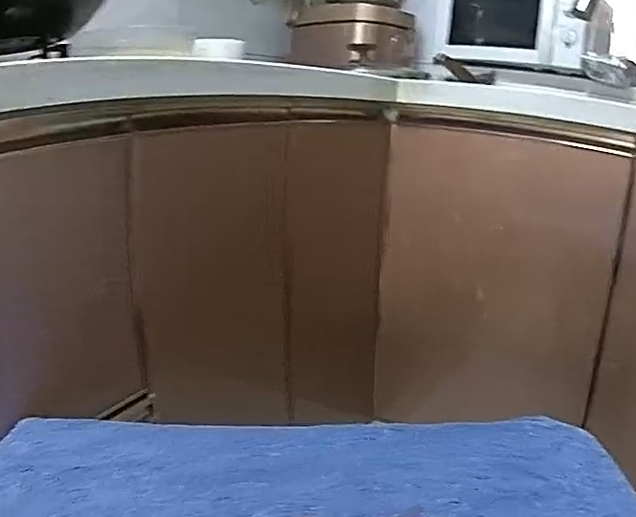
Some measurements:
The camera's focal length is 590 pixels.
Measured from the camera, pixel column 445, row 217 sits behind pixel column 263, row 423 by 15.8 cm.
Measured from the camera, the farther of pixel column 263, row 396 and pixel column 67, row 125 is pixel column 263, row 396.
Relative to the camera, pixel column 456, row 140 sits at a depth of 103.4 cm.
In camera coordinates, pixel column 319, row 327 has a depth of 101.3 cm.
Relative to the camera, pixel column 463, row 248 sits at a depth of 106.3 cm.
